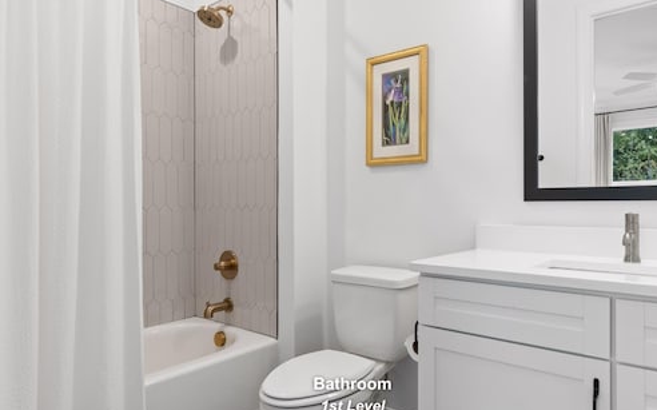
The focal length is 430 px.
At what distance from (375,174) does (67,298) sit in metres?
1.32

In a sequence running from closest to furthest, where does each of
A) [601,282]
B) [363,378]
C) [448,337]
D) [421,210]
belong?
[601,282] → [448,337] → [363,378] → [421,210]

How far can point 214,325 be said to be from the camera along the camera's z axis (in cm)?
243

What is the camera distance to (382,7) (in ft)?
6.57

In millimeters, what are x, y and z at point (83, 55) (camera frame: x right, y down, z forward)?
(-674, -414, 1225)

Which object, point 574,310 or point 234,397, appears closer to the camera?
point 574,310

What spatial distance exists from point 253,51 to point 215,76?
0.35 metres

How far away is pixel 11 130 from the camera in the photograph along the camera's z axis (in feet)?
3.51

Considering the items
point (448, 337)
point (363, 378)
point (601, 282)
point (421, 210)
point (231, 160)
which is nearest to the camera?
point (601, 282)

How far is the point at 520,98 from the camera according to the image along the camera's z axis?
1584 mm

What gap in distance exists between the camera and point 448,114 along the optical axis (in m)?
1.79

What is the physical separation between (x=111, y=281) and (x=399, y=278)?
39.5 inches

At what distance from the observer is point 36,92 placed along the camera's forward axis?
110 cm

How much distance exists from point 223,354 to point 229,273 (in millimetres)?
514

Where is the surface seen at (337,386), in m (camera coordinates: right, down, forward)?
(0.03, 0.61, 1.45)

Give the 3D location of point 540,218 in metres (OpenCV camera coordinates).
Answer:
(0.78, 0.05, 1.54)

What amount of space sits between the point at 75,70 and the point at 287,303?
4.23ft

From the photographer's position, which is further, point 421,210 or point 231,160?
point 231,160

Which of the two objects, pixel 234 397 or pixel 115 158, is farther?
pixel 234 397

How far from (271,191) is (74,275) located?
3.56 ft

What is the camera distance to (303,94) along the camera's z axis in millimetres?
2064

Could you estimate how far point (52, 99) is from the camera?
45.0 inches

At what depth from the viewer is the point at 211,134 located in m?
2.51
